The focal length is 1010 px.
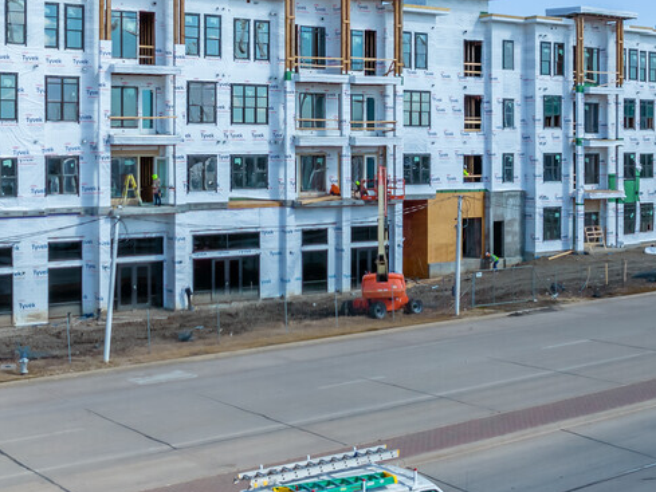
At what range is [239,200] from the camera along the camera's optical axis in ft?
170

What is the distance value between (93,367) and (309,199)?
21.1 meters

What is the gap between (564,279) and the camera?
58.2 meters

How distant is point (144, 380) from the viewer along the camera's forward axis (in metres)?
33.7

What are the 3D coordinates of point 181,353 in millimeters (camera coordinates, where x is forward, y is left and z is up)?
(38310, 5536, -3989)

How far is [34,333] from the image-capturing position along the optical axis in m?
42.7

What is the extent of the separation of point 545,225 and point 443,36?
1532 cm

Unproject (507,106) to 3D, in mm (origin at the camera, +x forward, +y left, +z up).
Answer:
(66306, -11611, 9151)

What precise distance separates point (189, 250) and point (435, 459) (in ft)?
89.0

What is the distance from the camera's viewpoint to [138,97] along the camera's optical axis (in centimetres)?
4792

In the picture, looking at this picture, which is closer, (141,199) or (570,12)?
(141,199)

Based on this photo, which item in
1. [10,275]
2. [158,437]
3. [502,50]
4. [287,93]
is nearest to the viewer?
[158,437]

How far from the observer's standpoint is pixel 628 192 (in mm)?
72982

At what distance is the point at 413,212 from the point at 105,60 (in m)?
22.9

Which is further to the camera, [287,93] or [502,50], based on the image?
[502,50]

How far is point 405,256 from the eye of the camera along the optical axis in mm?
62062

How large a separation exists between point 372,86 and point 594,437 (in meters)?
33.3

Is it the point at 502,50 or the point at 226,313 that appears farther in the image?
the point at 502,50

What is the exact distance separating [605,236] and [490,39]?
16890mm

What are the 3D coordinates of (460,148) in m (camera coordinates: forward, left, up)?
(63.24, -8.16, 6.15)

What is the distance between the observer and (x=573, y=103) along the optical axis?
6929 cm

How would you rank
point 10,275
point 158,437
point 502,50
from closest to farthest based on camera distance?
point 158,437, point 10,275, point 502,50

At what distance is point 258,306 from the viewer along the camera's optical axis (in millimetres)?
49959
